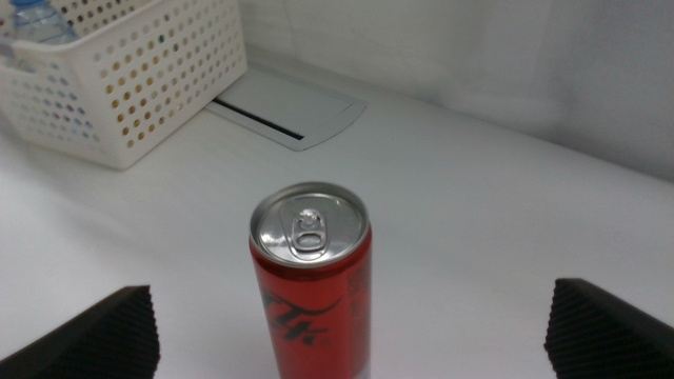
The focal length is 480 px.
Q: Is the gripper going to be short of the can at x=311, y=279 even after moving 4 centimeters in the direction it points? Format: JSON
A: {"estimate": true}
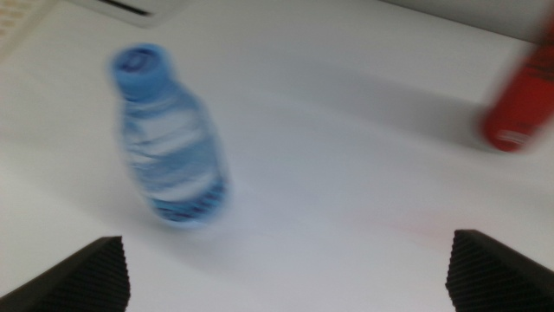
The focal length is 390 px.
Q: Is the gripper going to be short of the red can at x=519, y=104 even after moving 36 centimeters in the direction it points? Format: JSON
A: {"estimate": false}
